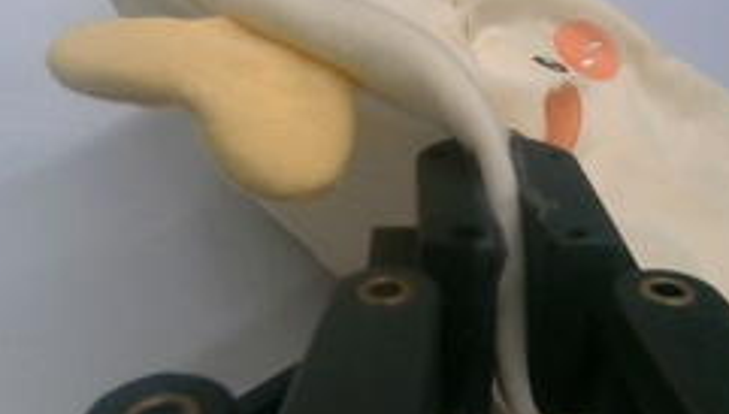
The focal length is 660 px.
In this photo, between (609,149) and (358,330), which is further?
(609,149)

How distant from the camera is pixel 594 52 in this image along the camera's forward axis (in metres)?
0.283

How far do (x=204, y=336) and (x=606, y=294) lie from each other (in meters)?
0.132

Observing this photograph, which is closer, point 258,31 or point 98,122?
point 258,31

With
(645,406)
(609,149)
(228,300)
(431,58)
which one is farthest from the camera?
(609,149)

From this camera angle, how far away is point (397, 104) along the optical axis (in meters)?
0.116

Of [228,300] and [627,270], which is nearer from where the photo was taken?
[627,270]

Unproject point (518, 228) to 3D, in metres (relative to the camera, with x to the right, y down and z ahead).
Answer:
(0.023, 0.003, 0.098)

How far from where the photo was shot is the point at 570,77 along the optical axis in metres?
0.274

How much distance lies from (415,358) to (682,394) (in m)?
0.027

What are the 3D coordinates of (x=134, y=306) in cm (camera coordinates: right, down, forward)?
(-6.2, 2.8, 18.6)

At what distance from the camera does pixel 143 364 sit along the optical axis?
177mm

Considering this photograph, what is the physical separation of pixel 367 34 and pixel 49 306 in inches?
4.85

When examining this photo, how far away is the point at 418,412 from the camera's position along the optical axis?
2.37 inches

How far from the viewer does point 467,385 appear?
0.091 meters

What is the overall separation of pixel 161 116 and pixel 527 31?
0.507 ft

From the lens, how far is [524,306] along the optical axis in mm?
94

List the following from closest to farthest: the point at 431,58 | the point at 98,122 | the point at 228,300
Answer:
1. the point at 431,58
2. the point at 228,300
3. the point at 98,122

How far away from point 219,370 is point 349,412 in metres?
0.127

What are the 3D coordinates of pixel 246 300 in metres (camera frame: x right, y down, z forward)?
(-0.034, 0.027, 0.194)

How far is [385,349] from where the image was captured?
2.75 inches

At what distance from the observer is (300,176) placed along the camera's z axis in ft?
0.348

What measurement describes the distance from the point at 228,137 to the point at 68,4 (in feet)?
0.570
